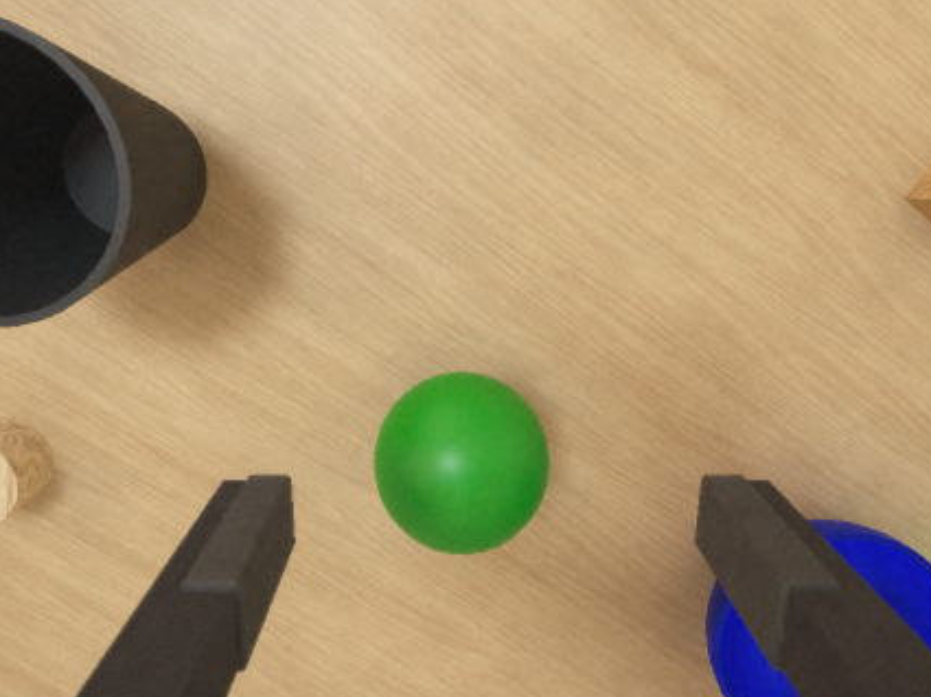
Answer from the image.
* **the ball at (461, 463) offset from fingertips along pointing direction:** 0.07 m
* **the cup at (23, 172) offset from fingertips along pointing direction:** 0.11 m
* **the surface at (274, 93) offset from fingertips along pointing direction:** 0.13 m
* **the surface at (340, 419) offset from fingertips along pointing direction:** 0.13 m
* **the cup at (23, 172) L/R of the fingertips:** left
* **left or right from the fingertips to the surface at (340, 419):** left
